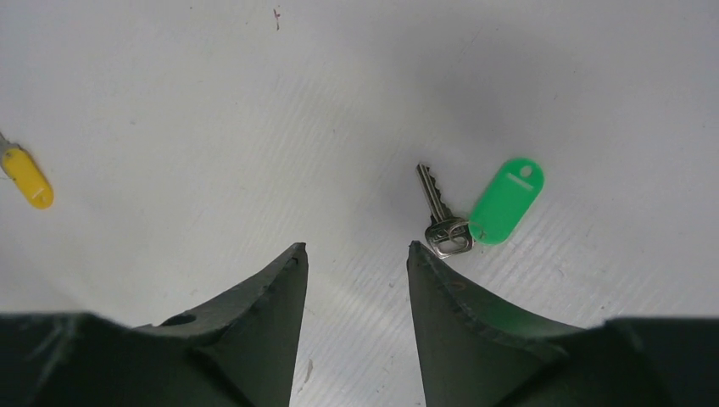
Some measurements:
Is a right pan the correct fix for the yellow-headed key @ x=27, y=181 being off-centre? no
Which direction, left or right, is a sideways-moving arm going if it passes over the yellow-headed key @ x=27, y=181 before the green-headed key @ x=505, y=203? right
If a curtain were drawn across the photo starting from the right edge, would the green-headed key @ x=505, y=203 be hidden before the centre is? yes
